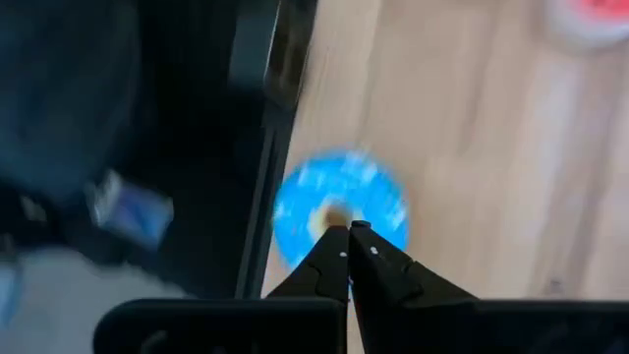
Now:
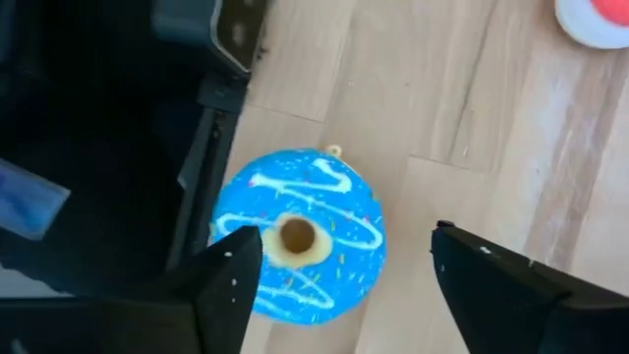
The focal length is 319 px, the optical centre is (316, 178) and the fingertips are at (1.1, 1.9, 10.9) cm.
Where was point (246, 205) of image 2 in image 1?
[297, 195]
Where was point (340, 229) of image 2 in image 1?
[370, 205]
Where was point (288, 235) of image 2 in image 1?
[331, 215]
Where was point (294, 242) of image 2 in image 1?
[335, 218]
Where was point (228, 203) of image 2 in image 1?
[284, 195]
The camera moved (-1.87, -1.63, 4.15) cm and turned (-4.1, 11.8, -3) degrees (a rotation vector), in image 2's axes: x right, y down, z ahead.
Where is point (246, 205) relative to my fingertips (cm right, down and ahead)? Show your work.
Match in image 1: (297, 195)
Lens distortion: small
Without the rotation = (297, 195) rotated by (4.1, -11.8, 3) degrees = (229, 169)
Disparity in y = 169 - 205 = -36 px
Pixels from centre = 169 - 178 = -9 px
Depth = (focal length · move down - pixels from centre · move ahead) / disparity = (319 · (-1.63) - (-9) · 4.15) / (-36) = (-519.97 - (-37.35)) / (-36) = -482.62 / (-36) = 13.4 cm
Right of the camera = (x - centre x) · depth / focal length = (246 - 316) · 13.4 / 319 = -2.9 cm
Down from the camera = (y - centre y) · depth / focal length = (205 - 178) · 13.4 / 319 = 1.1 cm
Offset = (right, down, depth) - fingertips = (-2.9, 1.1, 13.4) - (1.1, 1.9, 10.9) = (-4.0, -0.8, 2.5) cm
Between the fingers? no
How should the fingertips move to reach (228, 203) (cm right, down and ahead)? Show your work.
Match in image 1: (284, 195)
Lens distortion: small
Without the rotation = (284, 195) rotated by (4.1, -11.8, 3) degrees = (215, 169)
Disparity in y = 169 - 203 = -34 px
Pixels from centre = 169 - 178 = -9 px
Depth = (focal length · move down - pixels from centre · move ahead) / disparity = (319 · (-1.63) - (-9) · 4.15) / (-34) = (-519.97 - (-37.35)) / (-34) = -482.62 / (-34) = 14.2 cm
Right of the camera = (x - centre x) · depth / focal length = (228 - 316) · 14.2 / 319 = -3.9 cm
Down from the camera = (y - centre y) · depth / focal length = (203 - 178) · 14.2 / 319 = 1.1 cm
Offset = (right, down, depth) - fingertips = (-3.9, 1.1, 14.2) - (1.1, 1.9, 10.9) = (-5.0, -0.8, 3.3) cm
Between the fingers? no
